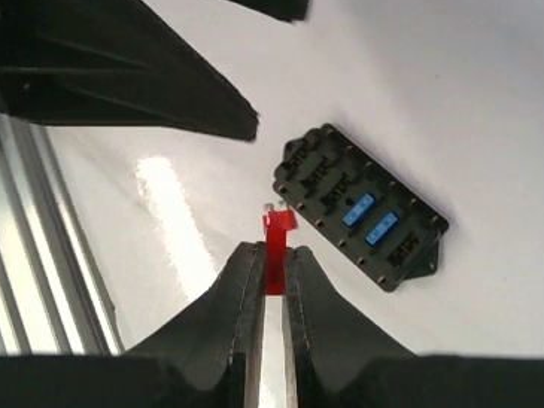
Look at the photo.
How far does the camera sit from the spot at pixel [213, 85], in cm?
17cm
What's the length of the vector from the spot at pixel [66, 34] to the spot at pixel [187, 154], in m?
0.22m
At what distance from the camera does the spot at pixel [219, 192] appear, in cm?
37cm
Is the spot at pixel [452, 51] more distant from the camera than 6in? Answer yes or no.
yes
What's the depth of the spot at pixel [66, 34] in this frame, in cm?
16cm
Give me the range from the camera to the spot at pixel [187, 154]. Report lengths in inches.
15in
